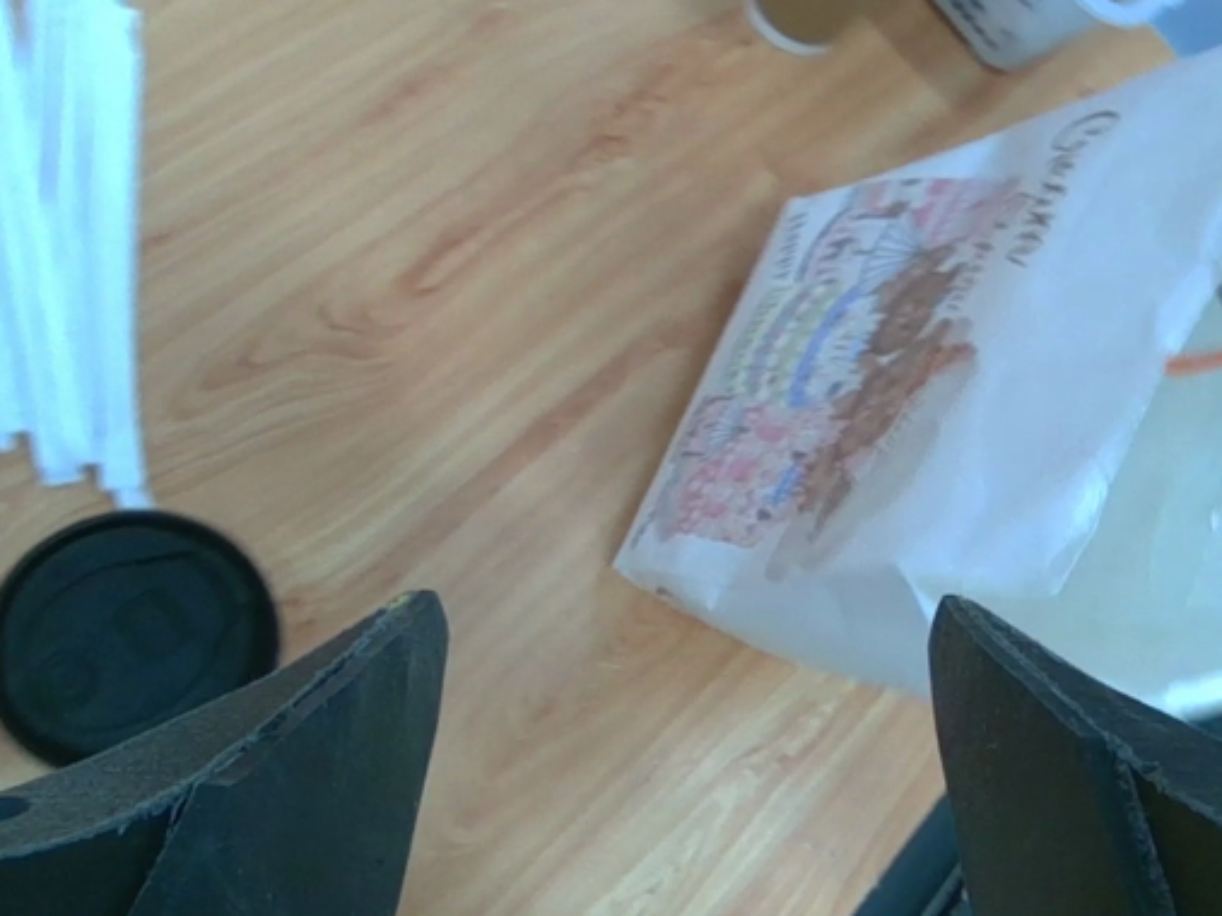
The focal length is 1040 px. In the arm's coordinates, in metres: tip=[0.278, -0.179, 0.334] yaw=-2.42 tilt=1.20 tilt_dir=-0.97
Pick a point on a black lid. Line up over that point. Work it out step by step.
Black lid: at (131, 620)
Spot straight below the gripper: (450, 756)
Offset right in the image: about -0.113 m
Offset up in the image: about 0.031 m
Image right, in the arm's axes = (cos(yaw), sin(yaw)) = (cos(-2.42), sin(-2.42)) = (-0.751, -0.661)
Image up, in the arm's axes = (-sin(yaw), cos(yaw)) = (0.661, -0.751)
Move = offset right * image right + offset up * image up = -0.113 * (-0.751, -0.661) + 0.031 * (0.661, -0.751) = (0.105, 0.051) m
Goal = tip + move = (0.278, -0.179) + (0.105, 0.051) = (0.383, -0.128) m
Distance to move = sqrt(0.105^2 + 0.051^2) = 0.117 m
Lined up to begin with (within 0.02 m)? 0.117 >= 0.02, so no
